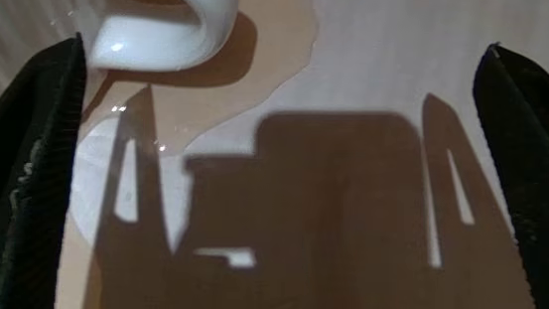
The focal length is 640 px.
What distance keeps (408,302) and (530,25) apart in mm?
92

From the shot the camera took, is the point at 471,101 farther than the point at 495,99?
Yes

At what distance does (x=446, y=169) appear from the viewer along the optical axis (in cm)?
18.4

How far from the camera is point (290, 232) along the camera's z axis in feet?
0.580

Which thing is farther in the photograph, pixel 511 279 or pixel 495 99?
pixel 511 279

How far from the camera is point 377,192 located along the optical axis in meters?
0.181

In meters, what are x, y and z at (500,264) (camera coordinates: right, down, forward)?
(0.060, 0.029, 0.178)

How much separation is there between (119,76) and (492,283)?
11.7 centimetres

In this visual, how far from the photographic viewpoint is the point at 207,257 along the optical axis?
0.174m

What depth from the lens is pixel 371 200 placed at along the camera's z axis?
18.0 cm

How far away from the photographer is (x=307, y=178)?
181 mm

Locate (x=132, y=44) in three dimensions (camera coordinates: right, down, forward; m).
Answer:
(-0.035, -0.027, 0.153)

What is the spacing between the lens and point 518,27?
0.196 metres

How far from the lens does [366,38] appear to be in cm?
19.2

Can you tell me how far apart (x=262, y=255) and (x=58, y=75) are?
91mm

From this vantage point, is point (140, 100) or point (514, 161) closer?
point (514, 161)

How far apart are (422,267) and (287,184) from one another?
4.2 centimetres

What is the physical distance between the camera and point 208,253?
0.570 ft

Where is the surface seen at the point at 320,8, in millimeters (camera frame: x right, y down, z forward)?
(14, -45, 194)

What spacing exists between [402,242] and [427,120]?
0.117 ft
